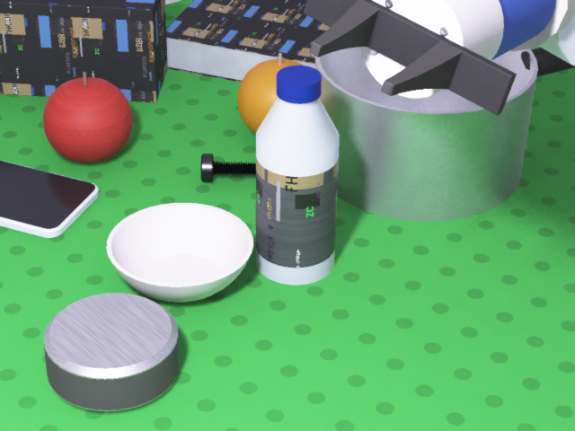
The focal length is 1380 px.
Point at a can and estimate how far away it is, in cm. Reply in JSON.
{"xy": [111, 352], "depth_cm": 85.3}
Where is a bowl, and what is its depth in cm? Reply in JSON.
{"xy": [180, 250], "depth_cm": 99.5}
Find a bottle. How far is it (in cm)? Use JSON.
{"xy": [296, 182], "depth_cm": 92.5}
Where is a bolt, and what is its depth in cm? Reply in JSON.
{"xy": [223, 168], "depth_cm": 107.6}
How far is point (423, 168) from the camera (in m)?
1.014
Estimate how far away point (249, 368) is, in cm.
89.6
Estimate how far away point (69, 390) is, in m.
0.853
